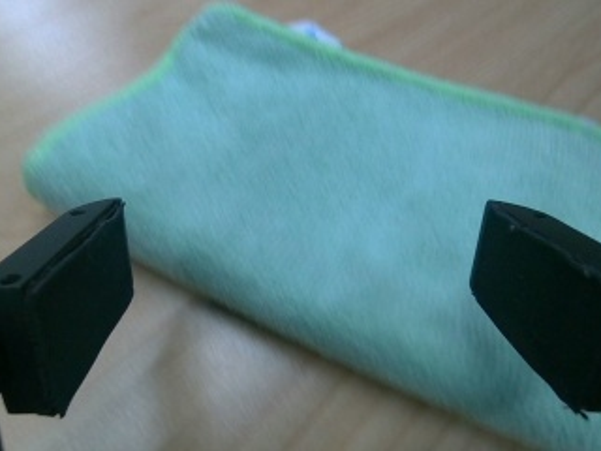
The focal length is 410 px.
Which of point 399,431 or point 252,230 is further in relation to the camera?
point 252,230

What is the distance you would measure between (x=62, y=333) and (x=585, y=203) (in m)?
0.170

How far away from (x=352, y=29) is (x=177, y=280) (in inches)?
5.74

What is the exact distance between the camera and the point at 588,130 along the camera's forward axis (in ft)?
0.560

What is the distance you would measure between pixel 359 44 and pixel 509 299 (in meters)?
0.144

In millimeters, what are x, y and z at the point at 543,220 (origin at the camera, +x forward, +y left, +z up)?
(89, -51, 1)

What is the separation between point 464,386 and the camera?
0.116m

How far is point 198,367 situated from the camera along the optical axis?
4.60 inches

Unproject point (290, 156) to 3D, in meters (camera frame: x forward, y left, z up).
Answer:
(0.156, 0.004, 0.026)

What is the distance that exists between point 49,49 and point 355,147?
0.486 feet

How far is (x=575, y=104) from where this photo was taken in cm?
17.9

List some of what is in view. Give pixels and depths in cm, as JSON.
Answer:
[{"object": "cloth", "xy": [367, 217], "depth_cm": 14.5}]

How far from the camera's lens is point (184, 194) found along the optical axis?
0.137 meters

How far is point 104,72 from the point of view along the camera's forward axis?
0.574ft

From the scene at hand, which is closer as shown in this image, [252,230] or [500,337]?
[500,337]

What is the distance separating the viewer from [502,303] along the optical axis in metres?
0.093

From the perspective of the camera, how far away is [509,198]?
15.3 centimetres
